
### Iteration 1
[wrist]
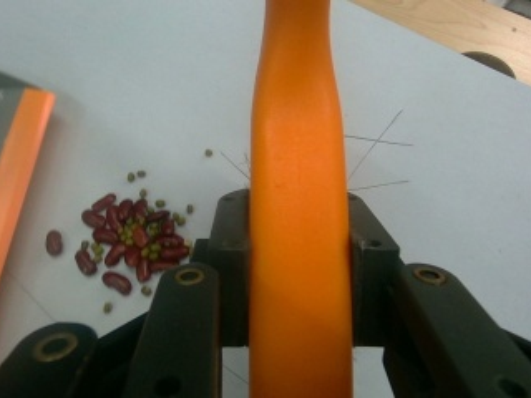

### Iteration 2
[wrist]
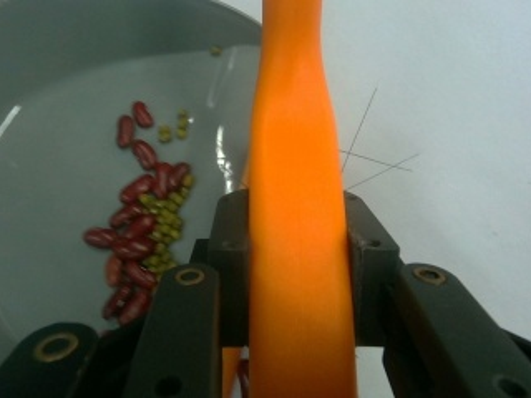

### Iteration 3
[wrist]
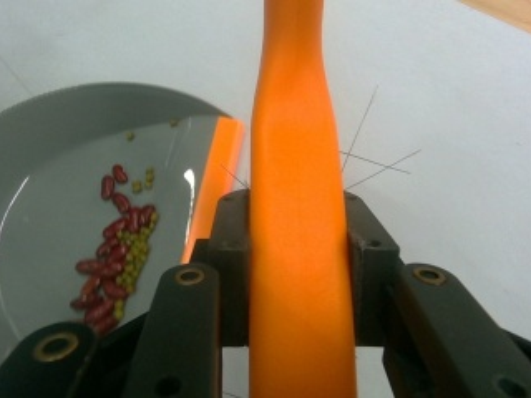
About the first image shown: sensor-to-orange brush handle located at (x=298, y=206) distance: 8.4 cm.
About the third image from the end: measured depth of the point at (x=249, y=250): 8.0 cm.
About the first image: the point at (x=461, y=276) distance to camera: 19.2 cm.
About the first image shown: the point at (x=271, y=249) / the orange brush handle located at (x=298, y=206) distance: 1.2 cm.
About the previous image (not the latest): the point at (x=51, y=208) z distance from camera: 15.3 cm.
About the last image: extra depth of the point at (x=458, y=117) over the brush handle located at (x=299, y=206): 15.3 cm.
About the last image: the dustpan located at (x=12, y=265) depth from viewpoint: 20.0 cm.
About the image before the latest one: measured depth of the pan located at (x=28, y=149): 16.1 cm.
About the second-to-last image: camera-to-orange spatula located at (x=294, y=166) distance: 8.9 cm.
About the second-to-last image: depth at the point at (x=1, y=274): 14.4 cm.
